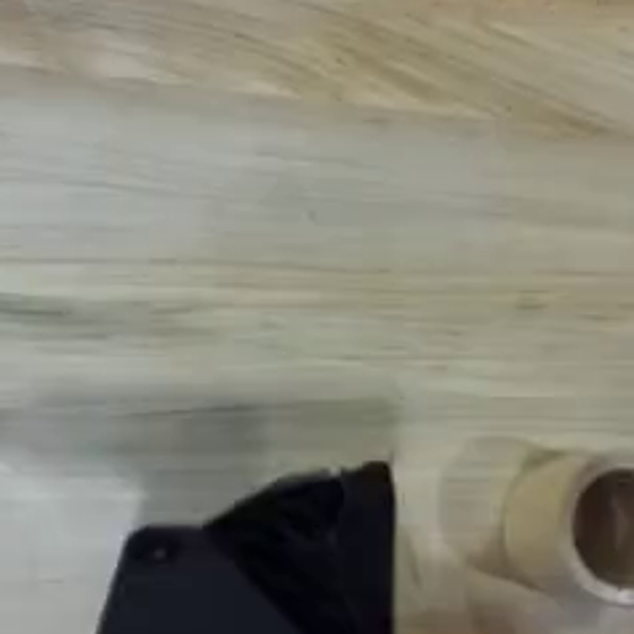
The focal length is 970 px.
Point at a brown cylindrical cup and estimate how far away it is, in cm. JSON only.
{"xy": [600, 526], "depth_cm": 39.9}
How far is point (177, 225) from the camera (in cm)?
39.4
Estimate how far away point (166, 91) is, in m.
0.399
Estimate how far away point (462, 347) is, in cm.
41.6
